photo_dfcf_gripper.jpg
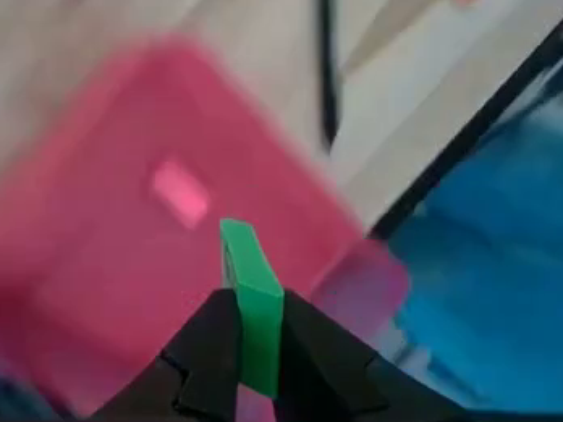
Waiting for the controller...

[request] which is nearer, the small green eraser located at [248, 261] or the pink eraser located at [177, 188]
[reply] The small green eraser is in front.
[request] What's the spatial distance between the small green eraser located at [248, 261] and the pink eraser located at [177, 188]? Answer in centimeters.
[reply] Around 22.9 cm.
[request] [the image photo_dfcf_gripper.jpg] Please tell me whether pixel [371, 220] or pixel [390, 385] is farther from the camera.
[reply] Pixel [371, 220] is deeper.
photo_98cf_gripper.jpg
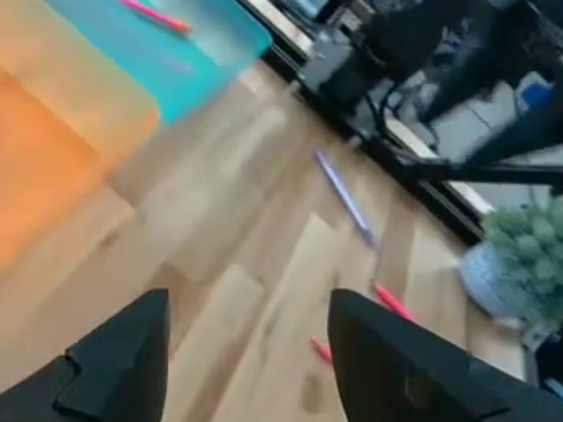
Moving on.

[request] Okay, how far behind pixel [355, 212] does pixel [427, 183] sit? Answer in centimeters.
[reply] Roughly 14.5 cm.
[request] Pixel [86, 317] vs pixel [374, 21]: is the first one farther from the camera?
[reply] No.
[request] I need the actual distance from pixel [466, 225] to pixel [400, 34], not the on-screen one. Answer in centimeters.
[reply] 28.0 cm
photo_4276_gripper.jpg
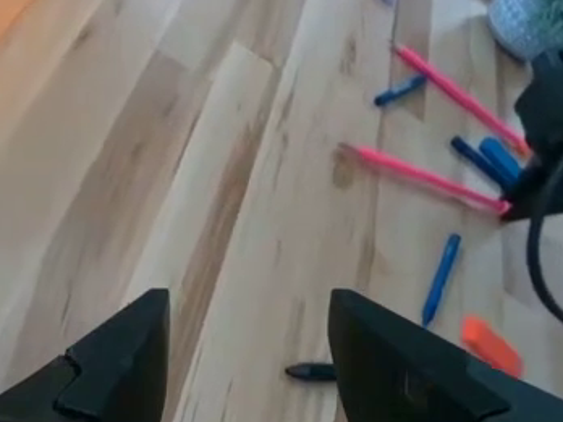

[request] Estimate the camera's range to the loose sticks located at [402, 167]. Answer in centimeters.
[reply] Close to 41.4 cm.
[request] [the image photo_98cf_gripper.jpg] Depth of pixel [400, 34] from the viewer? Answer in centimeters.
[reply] 64.1 cm or so.
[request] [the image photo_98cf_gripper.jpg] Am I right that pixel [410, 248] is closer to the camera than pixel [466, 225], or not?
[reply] Yes.
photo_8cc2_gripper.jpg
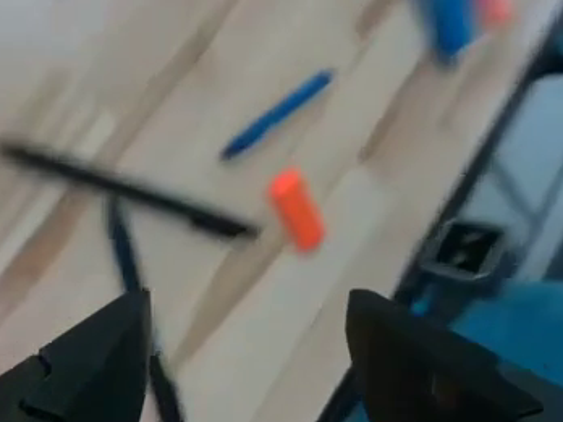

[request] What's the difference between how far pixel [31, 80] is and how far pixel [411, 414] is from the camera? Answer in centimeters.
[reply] 13.8 cm, approximately.
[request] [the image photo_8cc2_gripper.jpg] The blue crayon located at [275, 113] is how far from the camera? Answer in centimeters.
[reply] 30.2 cm, roughly.
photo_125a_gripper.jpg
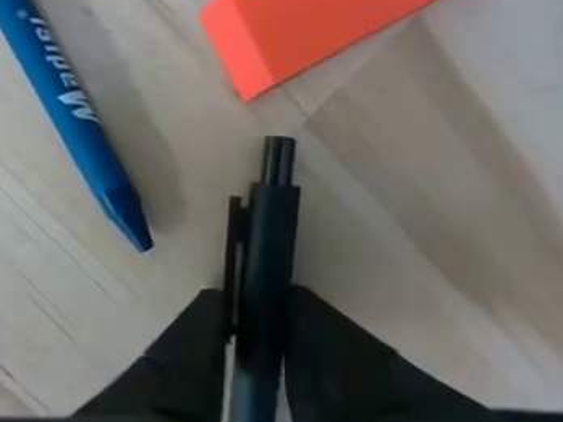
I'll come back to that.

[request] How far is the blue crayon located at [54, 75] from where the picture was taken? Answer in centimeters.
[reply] That's 9.2 cm.
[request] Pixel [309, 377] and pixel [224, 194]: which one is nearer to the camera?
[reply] Going with pixel [309, 377].
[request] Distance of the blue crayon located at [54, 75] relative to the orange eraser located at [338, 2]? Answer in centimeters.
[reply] approx 5.4 cm
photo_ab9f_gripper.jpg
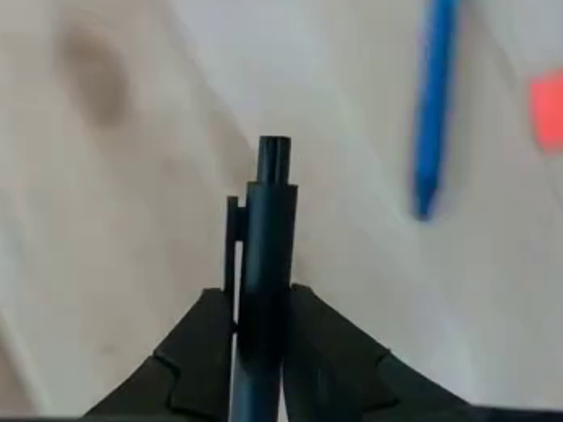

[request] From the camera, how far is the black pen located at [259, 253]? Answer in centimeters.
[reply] Roughly 10.0 cm.
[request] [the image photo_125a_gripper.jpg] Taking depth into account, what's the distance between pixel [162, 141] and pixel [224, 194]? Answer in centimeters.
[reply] Close to 1.6 cm.
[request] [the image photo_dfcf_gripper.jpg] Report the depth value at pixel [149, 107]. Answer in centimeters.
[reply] Estimated at 30.2 cm.
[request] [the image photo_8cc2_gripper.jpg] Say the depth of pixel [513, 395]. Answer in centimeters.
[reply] Depth: 6.9 cm.
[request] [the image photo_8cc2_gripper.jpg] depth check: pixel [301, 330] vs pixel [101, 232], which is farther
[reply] Pixel [301, 330].
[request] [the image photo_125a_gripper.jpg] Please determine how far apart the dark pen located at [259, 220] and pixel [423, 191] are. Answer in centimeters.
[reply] Roughly 3.4 cm.
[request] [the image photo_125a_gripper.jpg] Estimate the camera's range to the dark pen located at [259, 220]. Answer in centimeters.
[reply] The depth is 9.9 cm.
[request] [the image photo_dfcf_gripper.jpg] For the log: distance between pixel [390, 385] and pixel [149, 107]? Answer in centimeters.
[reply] The distance is about 26.4 cm.
